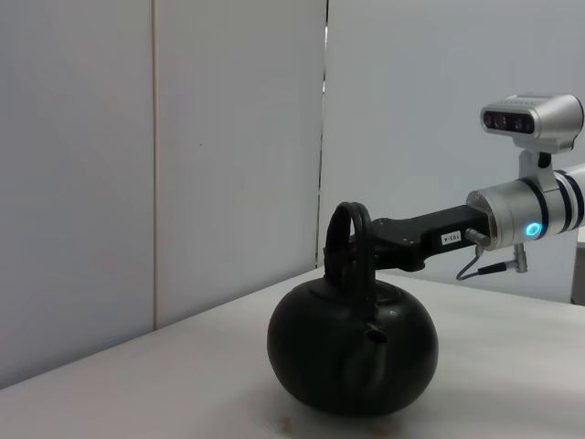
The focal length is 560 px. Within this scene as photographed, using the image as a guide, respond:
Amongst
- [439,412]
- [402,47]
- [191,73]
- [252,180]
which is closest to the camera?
[439,412]

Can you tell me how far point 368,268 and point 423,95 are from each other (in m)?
0.53

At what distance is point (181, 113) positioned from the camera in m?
0.63

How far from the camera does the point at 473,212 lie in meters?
0.47

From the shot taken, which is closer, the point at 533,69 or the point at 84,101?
the point at 84,101

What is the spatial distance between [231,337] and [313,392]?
0.748ft

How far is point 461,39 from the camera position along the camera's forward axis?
0.81 metres

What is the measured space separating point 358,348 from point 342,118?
59.0cm

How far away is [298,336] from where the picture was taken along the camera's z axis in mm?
408

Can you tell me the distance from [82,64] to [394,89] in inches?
20.01

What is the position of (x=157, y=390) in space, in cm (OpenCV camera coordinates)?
(-11.1, 14.6, 48.6)

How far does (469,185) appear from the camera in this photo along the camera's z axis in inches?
33.00

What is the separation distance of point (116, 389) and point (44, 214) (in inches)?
6.53

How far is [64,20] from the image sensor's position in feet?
1.60

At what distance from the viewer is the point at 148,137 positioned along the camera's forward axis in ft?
1.93

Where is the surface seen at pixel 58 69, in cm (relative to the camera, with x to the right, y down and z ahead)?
(-19.8, -13.3, 48.9)

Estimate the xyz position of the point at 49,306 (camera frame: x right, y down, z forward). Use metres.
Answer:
(-0.216, 0.078, 0.513)

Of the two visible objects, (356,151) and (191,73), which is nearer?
(191,73)

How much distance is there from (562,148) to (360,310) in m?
0.21

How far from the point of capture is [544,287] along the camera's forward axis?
812 millimetres

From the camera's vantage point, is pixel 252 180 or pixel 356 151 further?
pixel 356 151

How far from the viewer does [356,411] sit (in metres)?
0.40

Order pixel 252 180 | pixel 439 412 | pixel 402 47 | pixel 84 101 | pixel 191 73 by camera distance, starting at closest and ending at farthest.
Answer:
pixel 439 412
pixel 84 101
pixel 191 73
pixel 252 180
pixel 402 47
